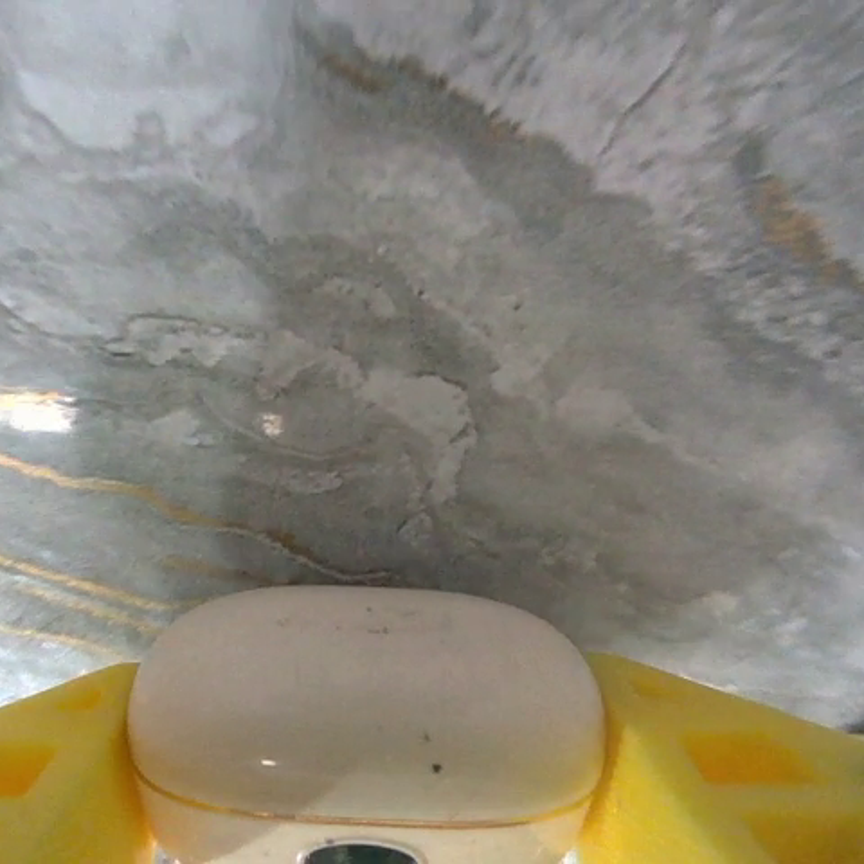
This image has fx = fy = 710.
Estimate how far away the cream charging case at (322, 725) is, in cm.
7.3
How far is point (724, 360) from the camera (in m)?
0.075
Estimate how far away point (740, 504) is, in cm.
8.5
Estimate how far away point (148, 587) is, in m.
0.094
